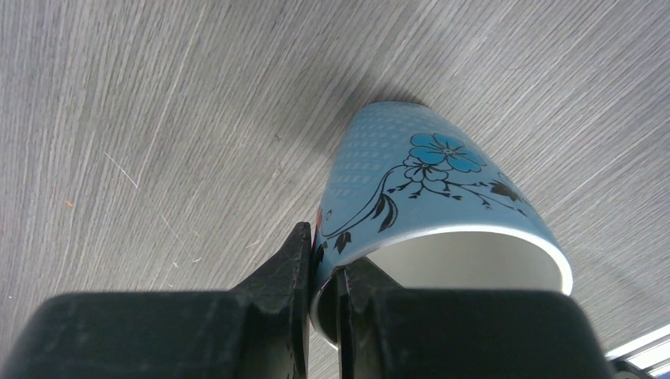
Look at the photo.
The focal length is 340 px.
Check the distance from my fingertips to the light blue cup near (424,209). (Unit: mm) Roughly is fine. 60 millimetres
